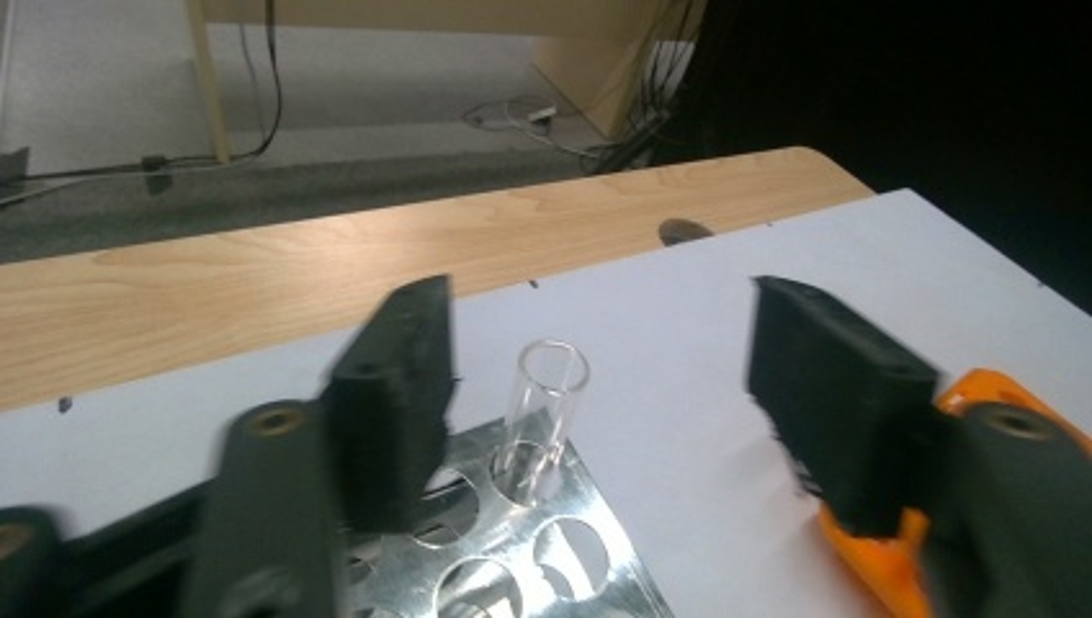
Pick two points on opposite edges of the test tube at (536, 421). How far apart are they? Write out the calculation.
Actual span ≈ 1.3 cm
Endpoints: (508, 412), (567, 431)
Span in the image = √((567 − 508)² + (431 − 412)²) = 62 px
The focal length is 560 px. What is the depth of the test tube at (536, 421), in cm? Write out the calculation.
Distance = focal length × actual span ÷ span in the image = 560 × 1.3 ÷ 62 = 11.7 cm
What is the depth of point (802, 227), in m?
0.405
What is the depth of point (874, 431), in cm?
7.2
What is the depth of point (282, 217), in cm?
129.8
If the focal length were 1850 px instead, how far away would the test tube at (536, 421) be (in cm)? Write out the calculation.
Distance = focal length × actual span ÷ span in the image = 1850 × 1.3 ÷ 62 = 38.8 cm
